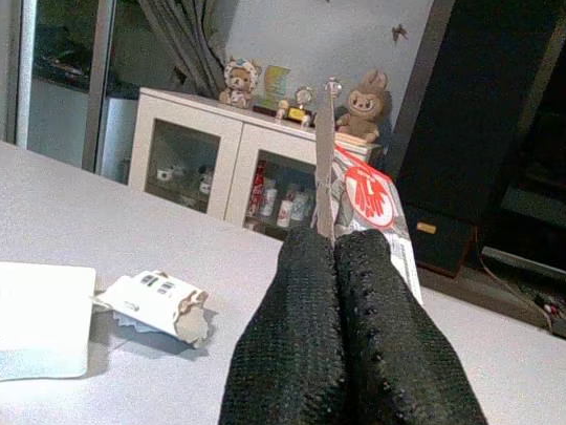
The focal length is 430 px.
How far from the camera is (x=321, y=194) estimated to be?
0.432ft

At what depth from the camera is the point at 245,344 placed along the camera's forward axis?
6.4 cm

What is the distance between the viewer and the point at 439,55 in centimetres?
104.1

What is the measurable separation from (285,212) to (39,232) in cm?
75.3

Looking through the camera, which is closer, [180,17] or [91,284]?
[91,284]

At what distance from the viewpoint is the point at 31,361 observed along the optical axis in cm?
36.0

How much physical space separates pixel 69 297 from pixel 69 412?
0.513 ft

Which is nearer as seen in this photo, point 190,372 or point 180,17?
point 190,372

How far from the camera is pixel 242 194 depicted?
1260mm

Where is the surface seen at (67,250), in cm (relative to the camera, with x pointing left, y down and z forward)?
(29.6, 5.2, 59.3)

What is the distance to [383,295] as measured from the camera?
69 mm

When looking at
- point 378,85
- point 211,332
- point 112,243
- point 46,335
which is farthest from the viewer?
point 378,85

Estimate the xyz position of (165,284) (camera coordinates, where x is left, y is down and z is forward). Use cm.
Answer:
(12.5, 7.7, 45.2)

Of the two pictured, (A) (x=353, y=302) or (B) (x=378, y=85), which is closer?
(A) (x=353, y=302)

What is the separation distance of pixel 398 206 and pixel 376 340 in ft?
0.38

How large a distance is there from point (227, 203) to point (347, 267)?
1.22 metres

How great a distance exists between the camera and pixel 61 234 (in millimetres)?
638

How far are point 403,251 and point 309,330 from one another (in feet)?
0.33

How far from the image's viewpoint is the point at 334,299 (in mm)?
71

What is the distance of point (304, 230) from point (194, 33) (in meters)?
1.59

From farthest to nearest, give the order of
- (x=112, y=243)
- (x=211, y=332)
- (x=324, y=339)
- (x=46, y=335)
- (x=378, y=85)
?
(x=378, y=85), (x=112, y=243), (x=211, y=332), (x=46, y=335), (x=324, y=339)

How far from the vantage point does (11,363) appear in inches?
13.93

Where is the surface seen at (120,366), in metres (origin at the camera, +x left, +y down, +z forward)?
(0.155, 0.146, 0.407)
